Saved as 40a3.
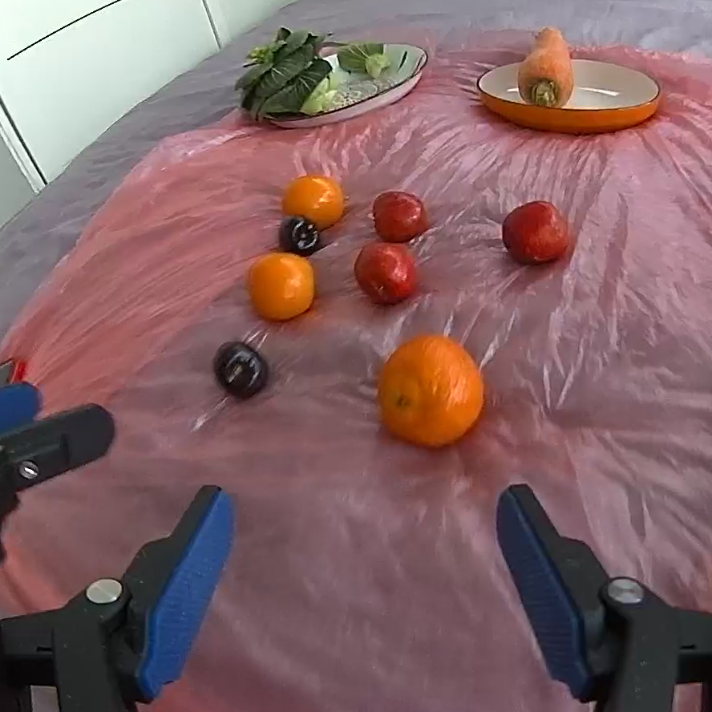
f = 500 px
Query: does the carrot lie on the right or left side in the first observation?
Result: right
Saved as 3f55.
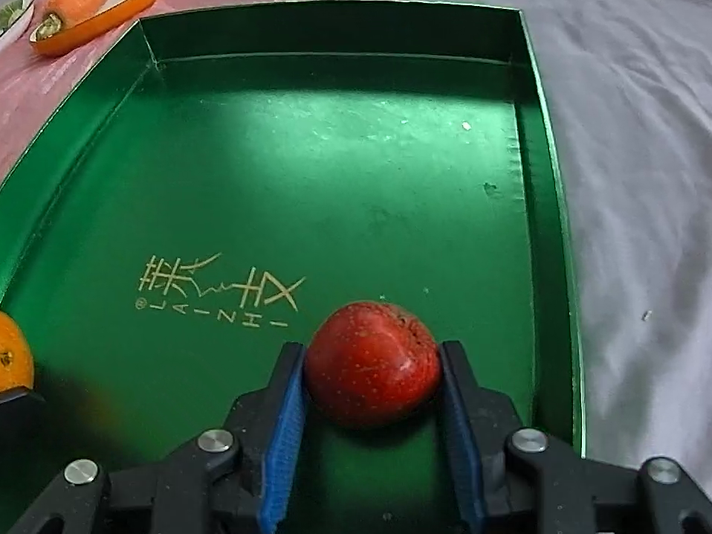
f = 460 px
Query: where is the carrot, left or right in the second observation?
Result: left
